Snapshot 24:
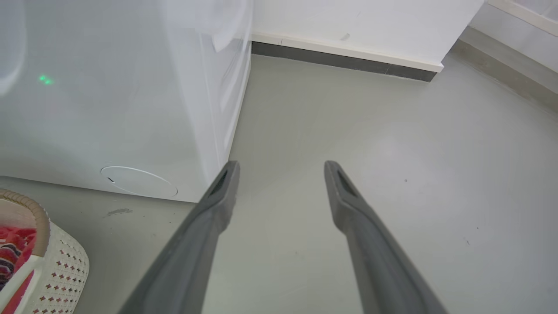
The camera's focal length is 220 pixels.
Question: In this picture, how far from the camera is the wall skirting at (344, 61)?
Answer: 0.783 meters

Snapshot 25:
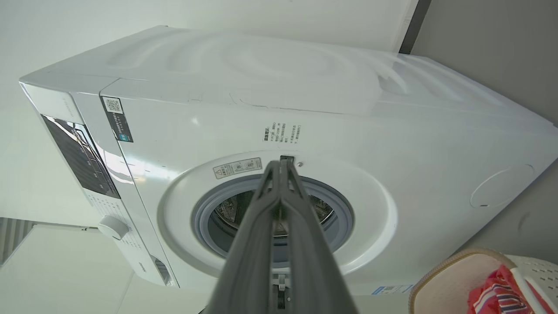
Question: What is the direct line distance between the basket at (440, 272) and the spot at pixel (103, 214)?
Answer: 0.705 meters

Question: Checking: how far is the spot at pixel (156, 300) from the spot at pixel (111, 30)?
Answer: 1.137 meters

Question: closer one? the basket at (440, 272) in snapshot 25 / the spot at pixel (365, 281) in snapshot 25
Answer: The basket at (440, 272) in snapshot 25

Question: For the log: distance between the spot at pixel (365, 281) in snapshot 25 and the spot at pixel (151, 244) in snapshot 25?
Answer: 0.569 meters

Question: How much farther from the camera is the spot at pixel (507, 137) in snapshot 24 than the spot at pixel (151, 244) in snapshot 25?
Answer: 0.201 meters

